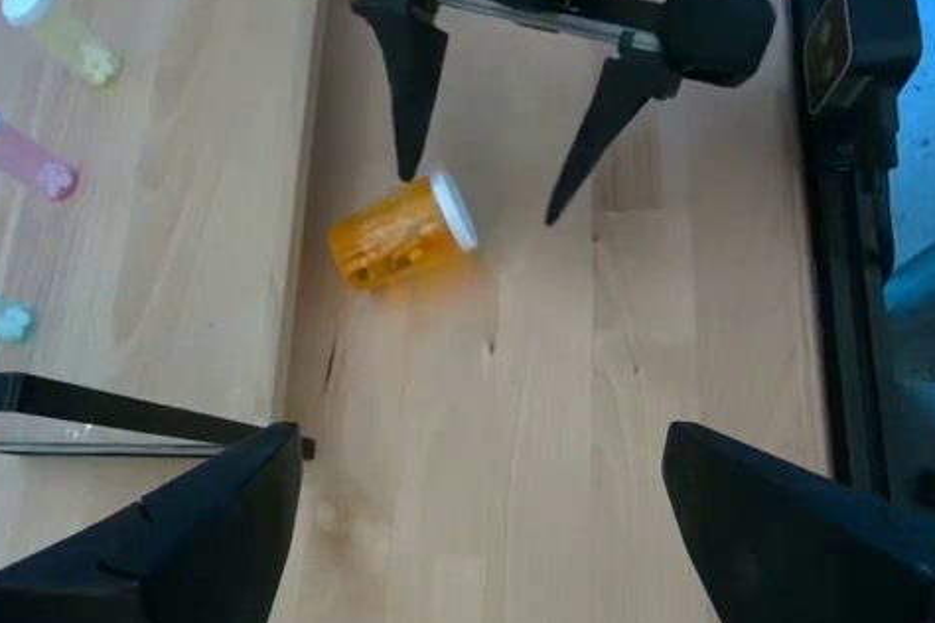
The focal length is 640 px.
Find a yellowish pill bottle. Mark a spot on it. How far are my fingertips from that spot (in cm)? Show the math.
Where the fingertips would meet: pixel (478, 459), depth ≈ 11.0 cm
Yellowish pill bottle: pixel (411, 231), depth ≈ 31.4 cm
Forward = object depth - fingertip depth = 31.4 - 11.0 = 20.4 cm
Right of the fingertips ≈ -1.4 cm
Down from the fingertips ≈ -7.6 cm
Straight-line distance = √(forward² + right² + down²) = √(20.4² + (-1.4)² + (-7.6)²) = 21.8 cm
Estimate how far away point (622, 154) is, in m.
0.332
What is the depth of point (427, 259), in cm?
32.7
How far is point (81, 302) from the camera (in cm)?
35.1
